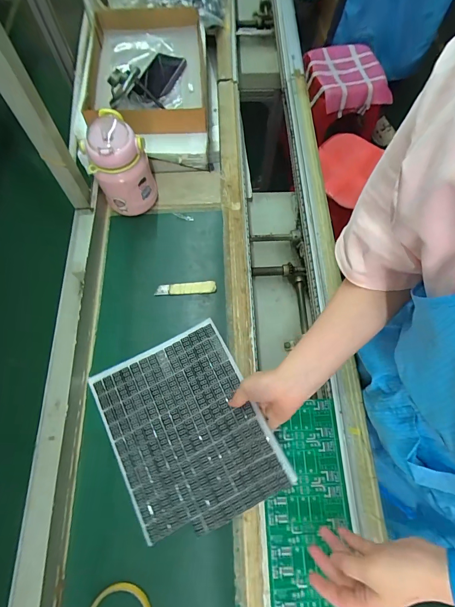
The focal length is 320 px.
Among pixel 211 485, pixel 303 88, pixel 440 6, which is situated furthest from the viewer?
pixel 440 6

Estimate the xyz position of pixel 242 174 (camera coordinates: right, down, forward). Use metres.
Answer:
(0.032, -0.275, 0.690)

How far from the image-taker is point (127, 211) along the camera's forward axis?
0.621 metres

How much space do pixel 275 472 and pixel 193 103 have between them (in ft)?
2.471

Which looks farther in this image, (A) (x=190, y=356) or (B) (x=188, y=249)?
(B) (x=188, y=249)

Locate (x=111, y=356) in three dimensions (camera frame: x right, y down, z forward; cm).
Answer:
(-19.8, 9.1, 55.1)

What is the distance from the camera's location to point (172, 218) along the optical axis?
2.133 feet

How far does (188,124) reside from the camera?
653mm

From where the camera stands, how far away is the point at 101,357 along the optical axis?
549 millimetres

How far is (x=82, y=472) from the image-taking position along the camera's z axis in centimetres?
48.3

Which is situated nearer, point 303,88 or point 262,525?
point 262,525

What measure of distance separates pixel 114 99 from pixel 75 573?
81.5 cm

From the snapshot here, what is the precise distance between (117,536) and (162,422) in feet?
0.541

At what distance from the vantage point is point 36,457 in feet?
1.950

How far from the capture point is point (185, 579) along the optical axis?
0.448 metres

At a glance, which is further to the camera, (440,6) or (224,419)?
(440,6)

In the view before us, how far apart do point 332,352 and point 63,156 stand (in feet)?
2.074

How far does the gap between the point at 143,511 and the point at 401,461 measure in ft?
1.174

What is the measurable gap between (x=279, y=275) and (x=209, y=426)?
35.9cm

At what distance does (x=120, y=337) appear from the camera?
562 millimetres

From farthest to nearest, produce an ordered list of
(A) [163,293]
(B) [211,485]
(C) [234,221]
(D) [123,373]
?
(C) [234,221] > (A) [163,293] > (D) [123,373] > (B) [211,485]

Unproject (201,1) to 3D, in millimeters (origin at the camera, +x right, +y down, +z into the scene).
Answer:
(-63, -729, 778)

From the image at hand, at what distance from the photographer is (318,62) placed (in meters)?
1.133
